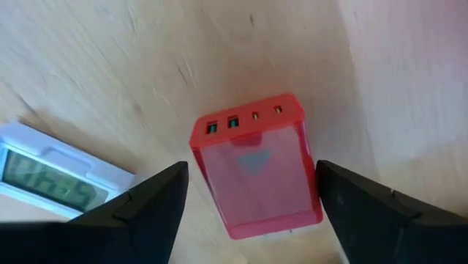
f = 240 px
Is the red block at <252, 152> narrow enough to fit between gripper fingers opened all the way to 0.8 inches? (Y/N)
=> N.
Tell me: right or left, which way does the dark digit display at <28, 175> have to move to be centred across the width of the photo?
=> Right.
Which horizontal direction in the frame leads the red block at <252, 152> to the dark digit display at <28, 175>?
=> Left.
